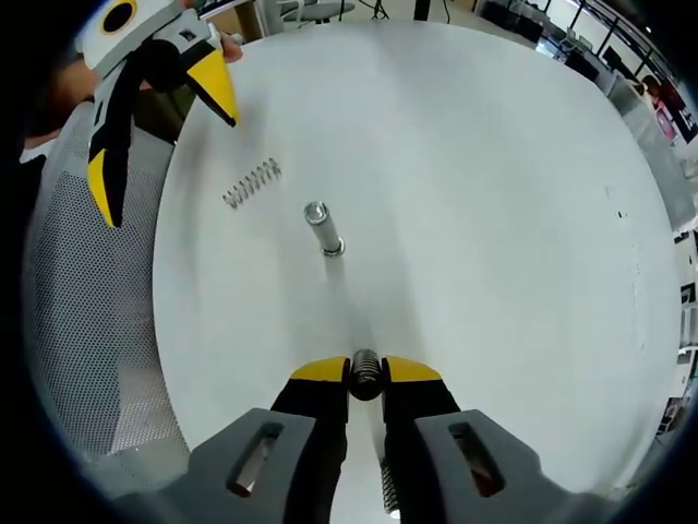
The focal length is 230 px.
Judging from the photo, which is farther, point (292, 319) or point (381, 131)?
point (381, 131)

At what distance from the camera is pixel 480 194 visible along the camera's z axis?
0.544 feet

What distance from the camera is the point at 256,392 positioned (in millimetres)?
132

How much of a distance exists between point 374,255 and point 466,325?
0.264 ft

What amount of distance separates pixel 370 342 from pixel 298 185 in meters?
0.127

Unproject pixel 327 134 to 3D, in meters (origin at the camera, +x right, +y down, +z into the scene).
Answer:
(-0.027, -0.108, 0.184)

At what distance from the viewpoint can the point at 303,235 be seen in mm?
160

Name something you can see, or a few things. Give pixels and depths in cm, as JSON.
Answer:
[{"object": "pin", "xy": [323, 227], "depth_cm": 11.0}, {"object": "spring", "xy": [364, 373], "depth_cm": 10.0}]

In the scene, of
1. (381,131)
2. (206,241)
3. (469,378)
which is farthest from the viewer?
(381,131)

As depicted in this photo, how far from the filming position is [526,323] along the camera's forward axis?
0.139 m

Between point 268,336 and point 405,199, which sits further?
point 405,199

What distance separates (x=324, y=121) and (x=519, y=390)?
11.33 inches

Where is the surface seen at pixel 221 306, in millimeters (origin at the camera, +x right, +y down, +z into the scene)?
(-102, 37, 148)

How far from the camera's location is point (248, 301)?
149 millimetres

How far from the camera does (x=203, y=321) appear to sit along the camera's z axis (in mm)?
146

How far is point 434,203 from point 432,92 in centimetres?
15.0

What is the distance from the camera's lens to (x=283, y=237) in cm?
16.0

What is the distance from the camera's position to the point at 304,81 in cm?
21.0
